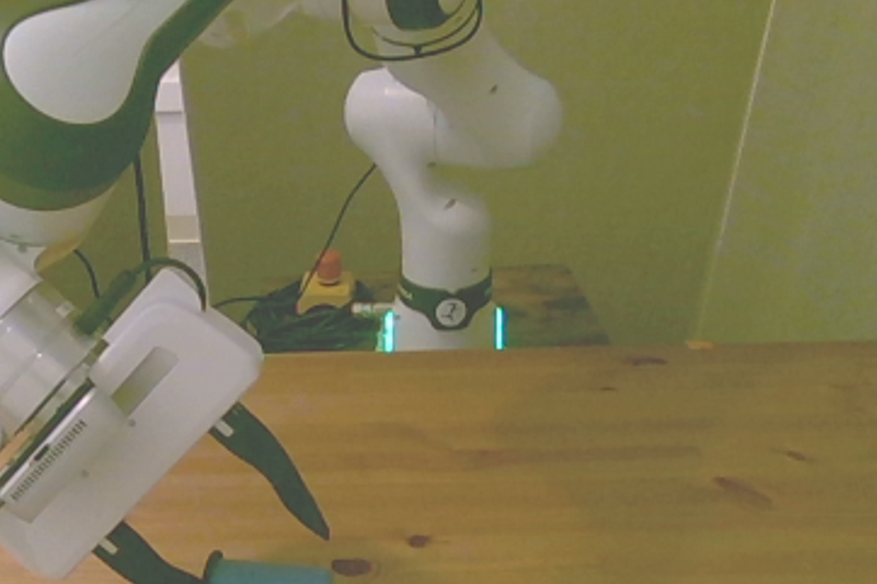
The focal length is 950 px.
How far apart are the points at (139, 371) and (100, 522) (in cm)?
9.9
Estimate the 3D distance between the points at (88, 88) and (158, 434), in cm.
19.0
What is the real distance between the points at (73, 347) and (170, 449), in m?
0.080
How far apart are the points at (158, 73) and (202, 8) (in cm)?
6.2
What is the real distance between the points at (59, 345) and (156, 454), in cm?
8.3
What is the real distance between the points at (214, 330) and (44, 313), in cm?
9.4
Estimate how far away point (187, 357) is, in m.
0.527
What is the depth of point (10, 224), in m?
0.526
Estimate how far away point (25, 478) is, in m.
0.564
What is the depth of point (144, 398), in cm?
53.8
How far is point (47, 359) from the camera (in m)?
0.516
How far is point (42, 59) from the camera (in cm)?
45.8
